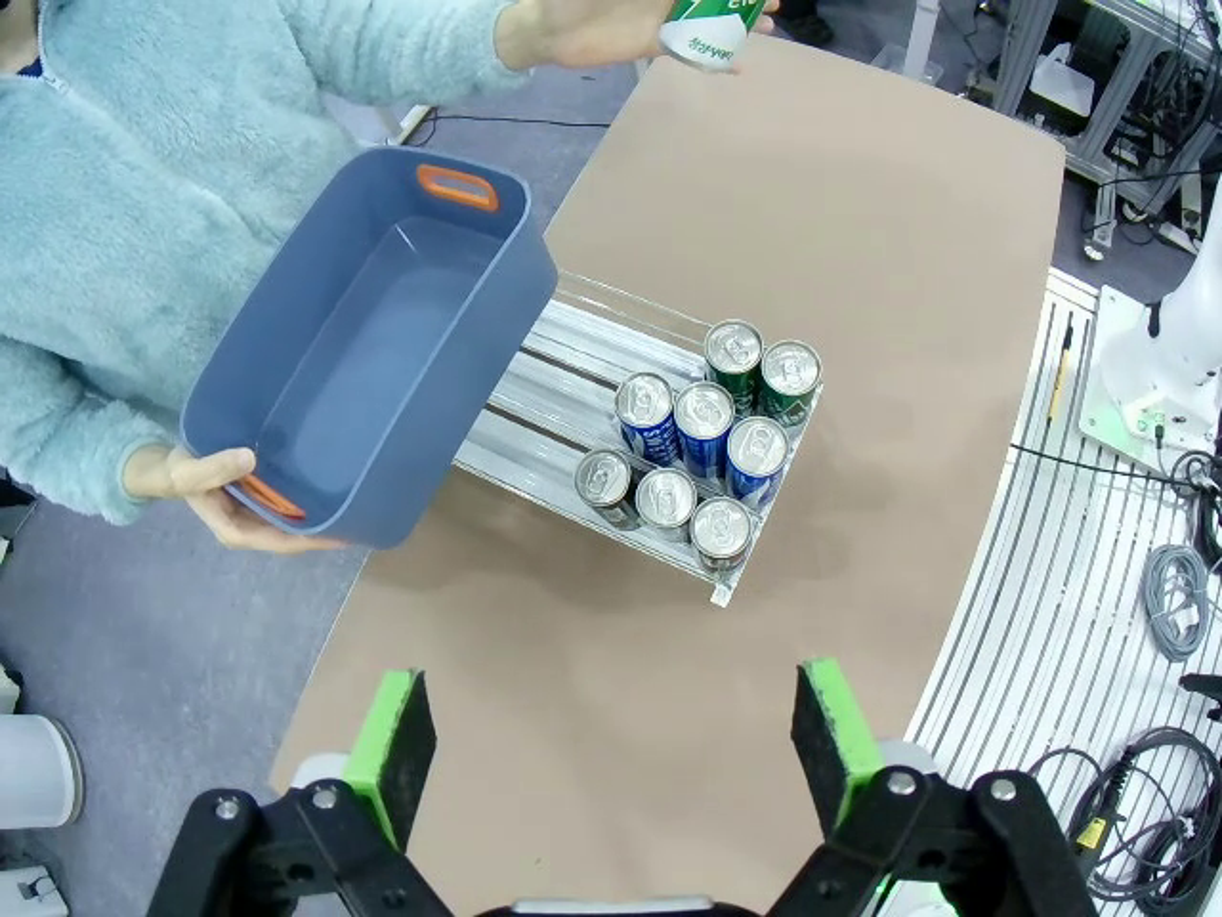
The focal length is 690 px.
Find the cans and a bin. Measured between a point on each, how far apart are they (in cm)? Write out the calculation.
Cans: at (701, 449), depth ≈ 59.4 cm
Bin: at (365, 346), depth ≈ 58.3 cm
Offset in the image plane ≈ 31.3 cm
Depth offset = 59.4 − 58.3 = 1.1 cm
Distance = √(offset in the image plane² + depth offset²) = √(31.3² + 1.1²) = 31.3 cm
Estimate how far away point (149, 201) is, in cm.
46.1
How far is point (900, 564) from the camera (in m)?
0.649
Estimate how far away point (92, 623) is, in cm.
174.3
